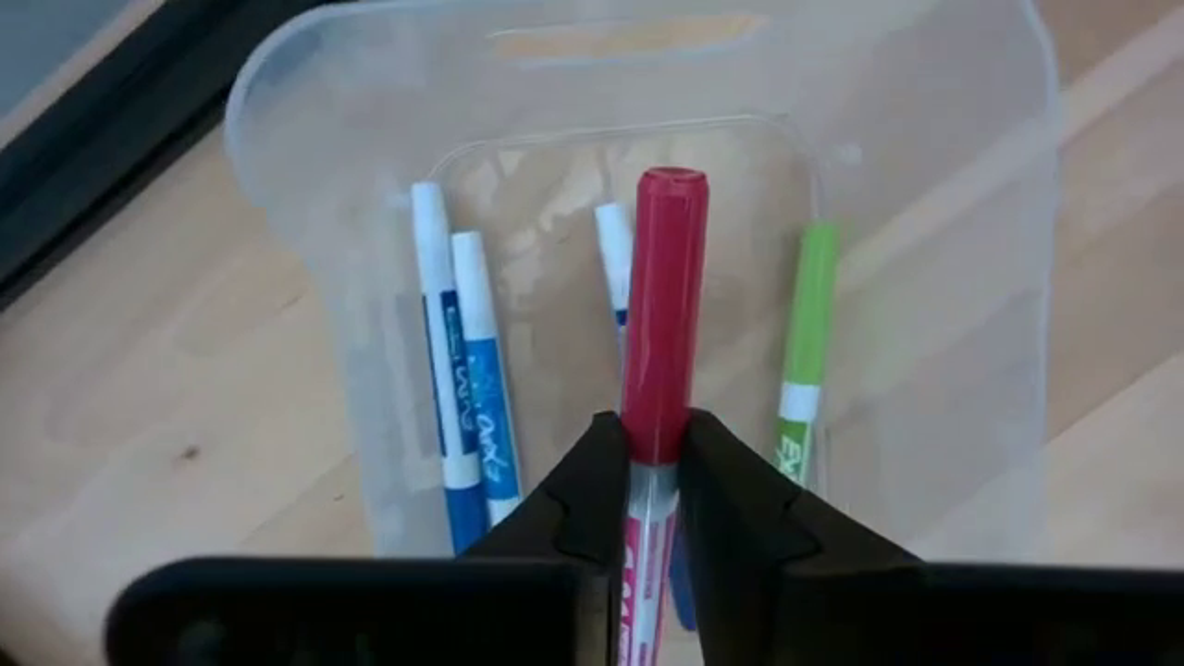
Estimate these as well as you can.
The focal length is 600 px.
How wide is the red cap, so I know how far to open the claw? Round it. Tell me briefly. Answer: Around 0.01 m, I'd say.
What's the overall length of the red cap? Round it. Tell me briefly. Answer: Roughly 0.05 m.
